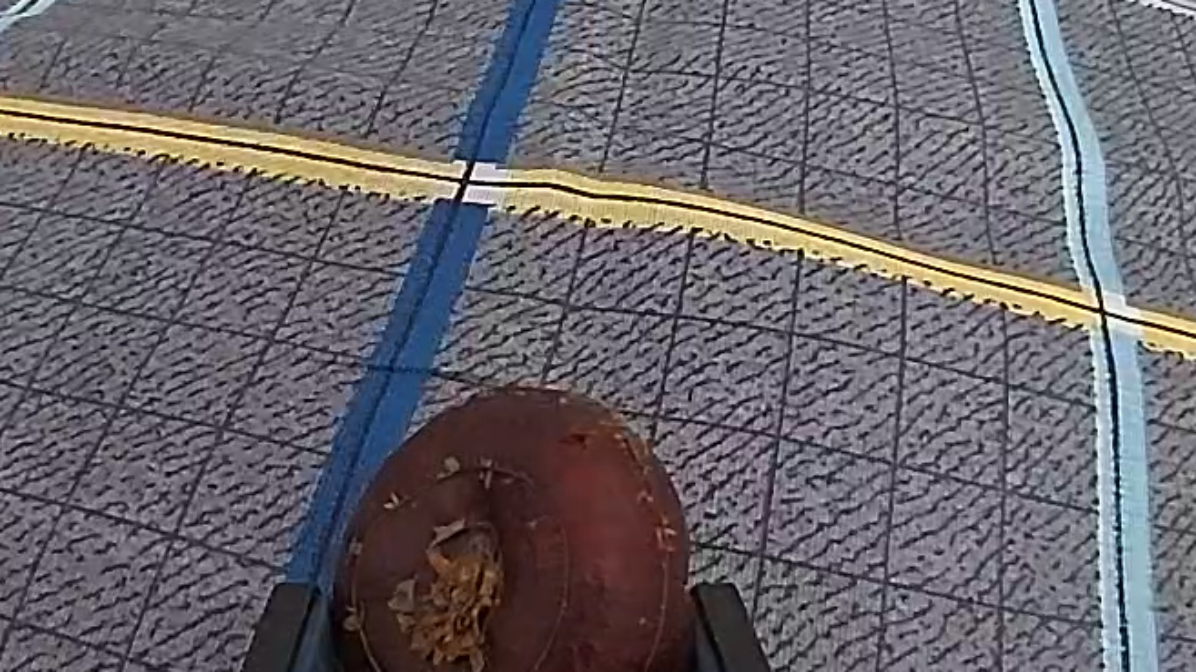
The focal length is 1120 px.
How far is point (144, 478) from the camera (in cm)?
14.3
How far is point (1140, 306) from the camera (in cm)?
16.0
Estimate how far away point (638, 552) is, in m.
0.104
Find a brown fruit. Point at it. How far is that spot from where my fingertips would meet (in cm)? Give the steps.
Where the fingertips would meet: at (508, 644), depth ~ 12.9 cm
Brown fruit: at (510, 590), depth ~ 10.5 cm
Forward = object depth - fingertip depth = 10.5 - 12.9 = -2.4 cm
Right of the fingertips ~ 0.0 cm
Down from the fingertips ~ -1.2 cm
Distance = sqrt(forward**2 + right**2 + down**2) = sqrt((-2.4)**2 + 0.0**2 + (-1.2)**2) = 2.7 cm
